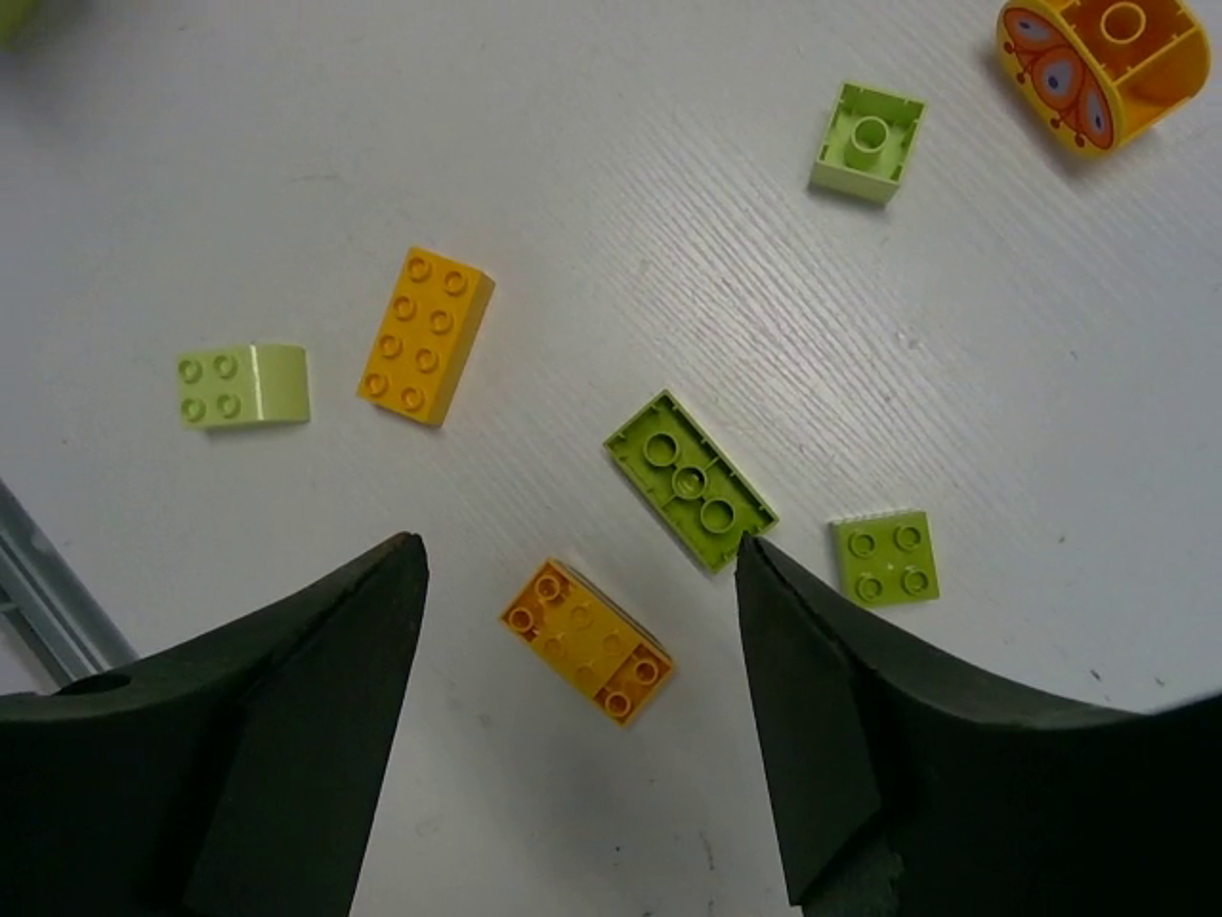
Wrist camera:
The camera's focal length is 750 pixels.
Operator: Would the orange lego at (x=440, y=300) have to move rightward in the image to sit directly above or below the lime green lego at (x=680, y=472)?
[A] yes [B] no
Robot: A
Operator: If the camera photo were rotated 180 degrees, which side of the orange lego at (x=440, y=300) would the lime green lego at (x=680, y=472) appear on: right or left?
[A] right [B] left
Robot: B
